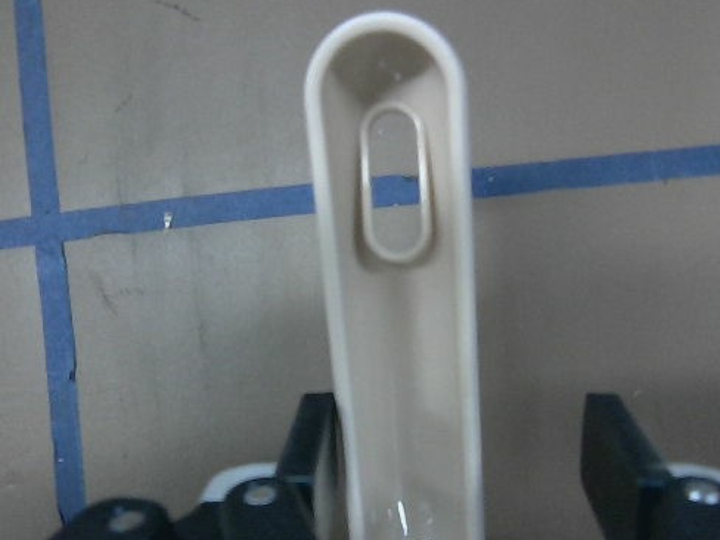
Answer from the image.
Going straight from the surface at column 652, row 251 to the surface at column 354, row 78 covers 11.5 cm.
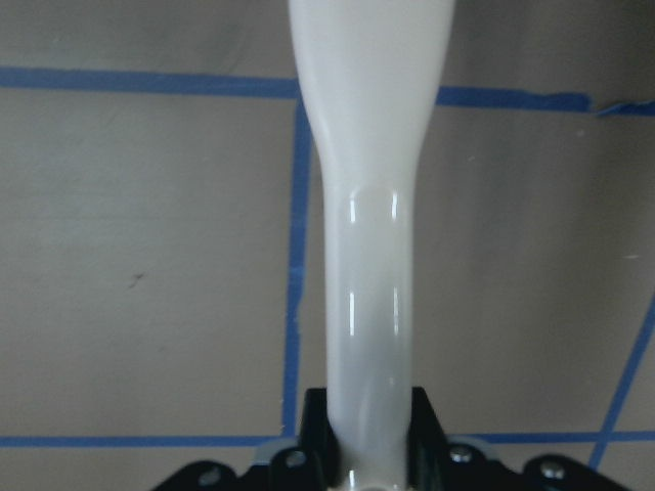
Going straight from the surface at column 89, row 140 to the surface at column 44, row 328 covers 12.6 cm.
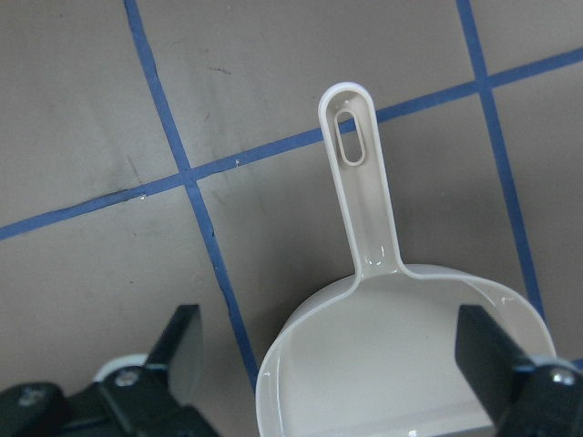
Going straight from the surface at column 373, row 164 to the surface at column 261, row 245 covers 10.8 cm.
